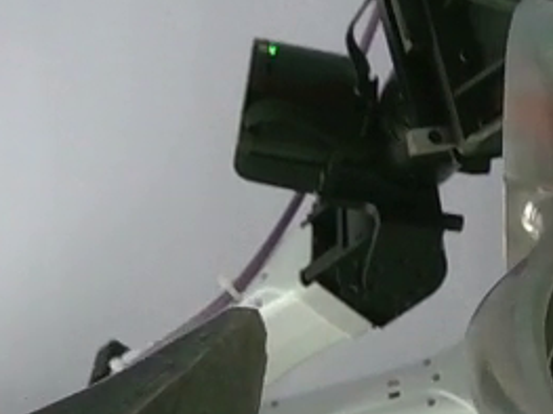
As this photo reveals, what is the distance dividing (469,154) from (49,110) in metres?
0.587

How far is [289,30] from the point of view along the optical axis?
0.828m

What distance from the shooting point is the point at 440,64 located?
0.367m

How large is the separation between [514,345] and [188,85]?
714 millimetres

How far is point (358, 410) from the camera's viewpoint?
1.952ft

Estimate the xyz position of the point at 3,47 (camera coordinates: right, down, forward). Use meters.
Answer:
(-0.229, -0.139, 0.863)

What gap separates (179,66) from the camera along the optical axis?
2.795ft

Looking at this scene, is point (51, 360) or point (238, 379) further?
point (51, 360)

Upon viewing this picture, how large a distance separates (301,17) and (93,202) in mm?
263

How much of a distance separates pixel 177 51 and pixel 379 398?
0.393 m

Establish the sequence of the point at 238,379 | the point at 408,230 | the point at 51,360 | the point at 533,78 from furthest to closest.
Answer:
the point at 51,360
the point at 408,230
the point at 533,78
the point at 238,379

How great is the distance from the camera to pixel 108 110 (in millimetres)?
873

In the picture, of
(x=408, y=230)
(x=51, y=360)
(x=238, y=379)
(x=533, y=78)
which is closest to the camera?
(x=238, y=379)

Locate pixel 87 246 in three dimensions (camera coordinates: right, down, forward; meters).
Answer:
(-0.172, 0.038, 0.926)

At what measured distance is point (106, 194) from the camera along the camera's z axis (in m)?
0.903

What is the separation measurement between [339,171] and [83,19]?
45.0 centimetres

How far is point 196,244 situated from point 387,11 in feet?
1.816

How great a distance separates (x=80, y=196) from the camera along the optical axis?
907mm

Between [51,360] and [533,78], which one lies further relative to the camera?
[51,360]

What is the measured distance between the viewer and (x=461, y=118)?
35.9 cm

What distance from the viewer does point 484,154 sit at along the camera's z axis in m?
0.362

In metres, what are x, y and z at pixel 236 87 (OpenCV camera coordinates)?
(-0.032, -0.108, 0.852)

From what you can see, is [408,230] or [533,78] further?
[408,230]
